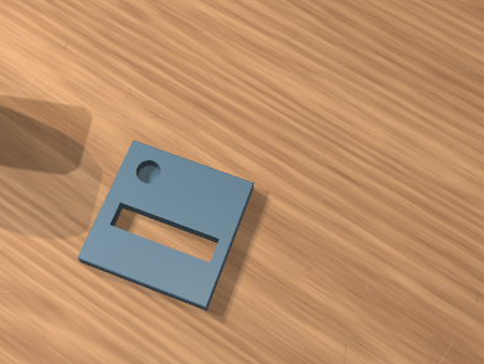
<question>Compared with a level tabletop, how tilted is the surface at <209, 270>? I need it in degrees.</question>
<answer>0</answer>
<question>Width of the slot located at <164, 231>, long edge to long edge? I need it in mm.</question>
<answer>13</answer>
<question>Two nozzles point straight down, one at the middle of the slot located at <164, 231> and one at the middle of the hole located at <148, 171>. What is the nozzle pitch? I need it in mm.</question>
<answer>33</answer>
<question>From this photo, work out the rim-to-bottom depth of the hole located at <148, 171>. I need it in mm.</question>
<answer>8</answer>
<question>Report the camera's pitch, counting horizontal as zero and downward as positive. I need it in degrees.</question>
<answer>70</answer>
